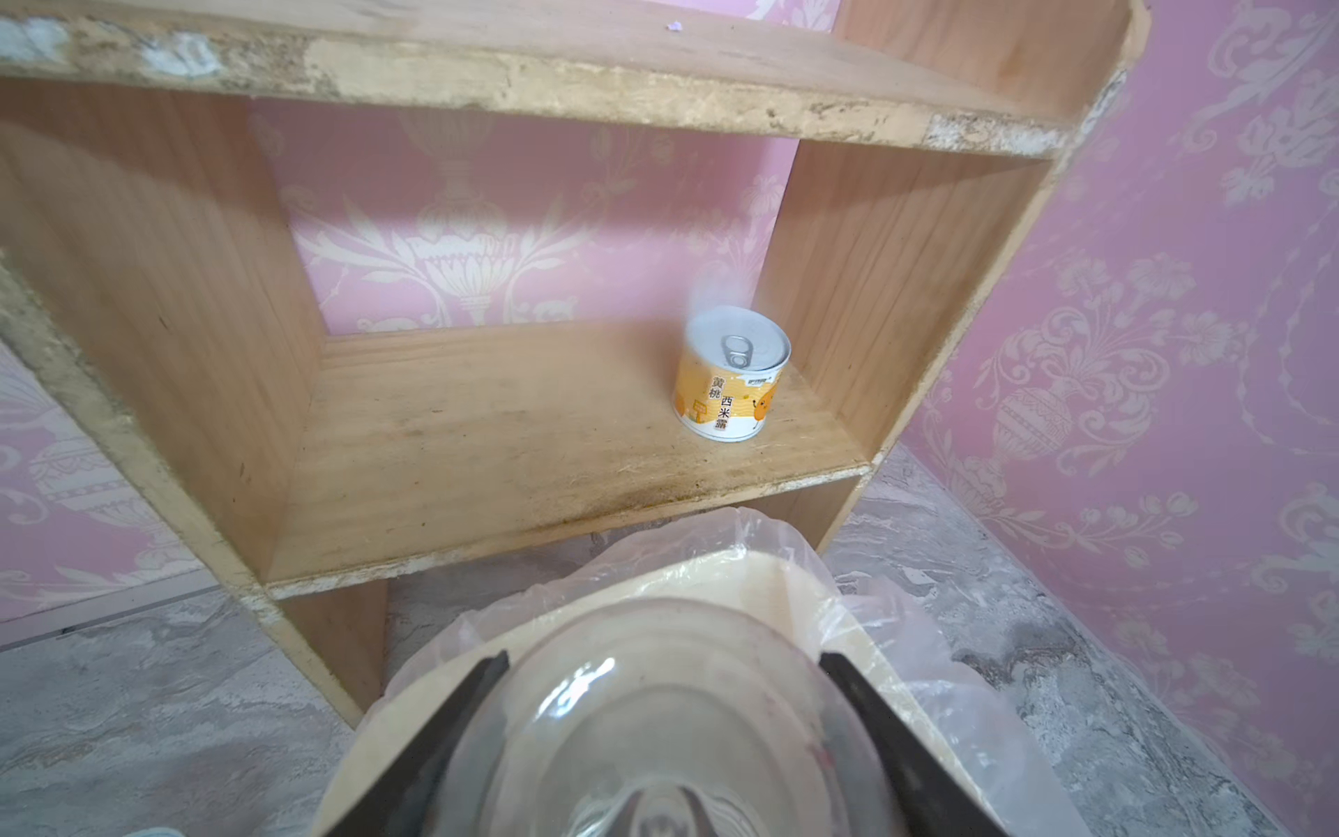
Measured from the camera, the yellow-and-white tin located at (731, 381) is 12.2 in away.
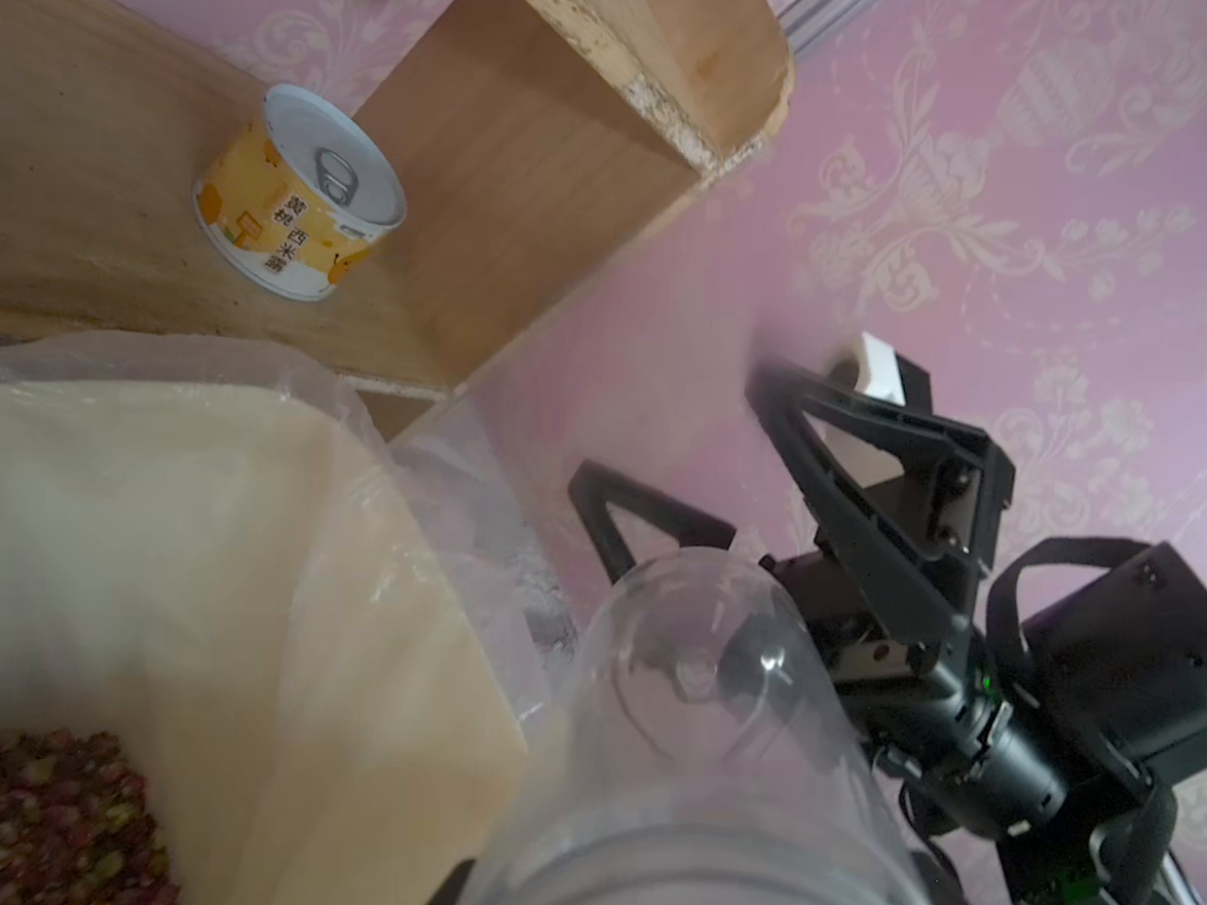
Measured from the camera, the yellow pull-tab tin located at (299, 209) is 12.8 in away.
